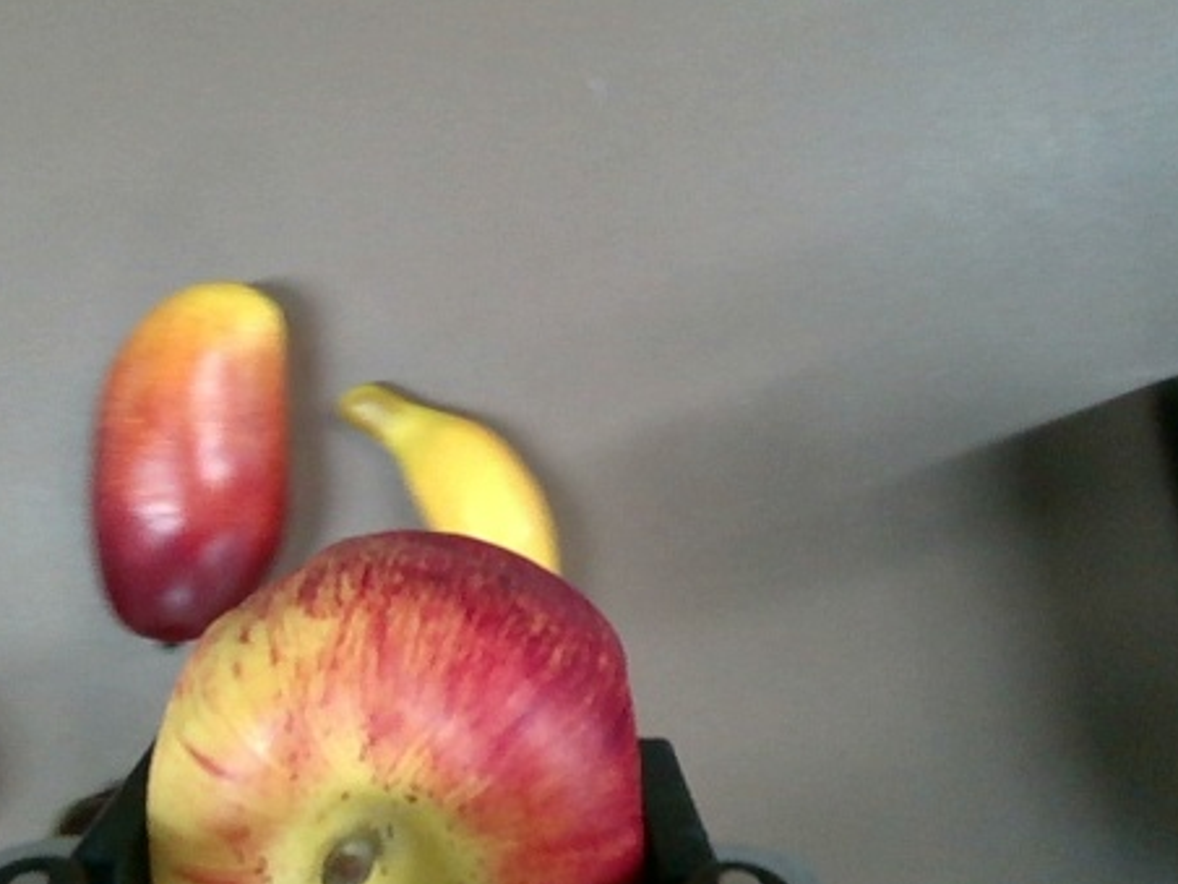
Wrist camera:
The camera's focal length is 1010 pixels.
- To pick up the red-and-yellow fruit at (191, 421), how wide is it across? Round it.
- 6 cm
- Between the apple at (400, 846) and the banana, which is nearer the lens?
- the apple
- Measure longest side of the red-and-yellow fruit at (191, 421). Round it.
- 11 cm
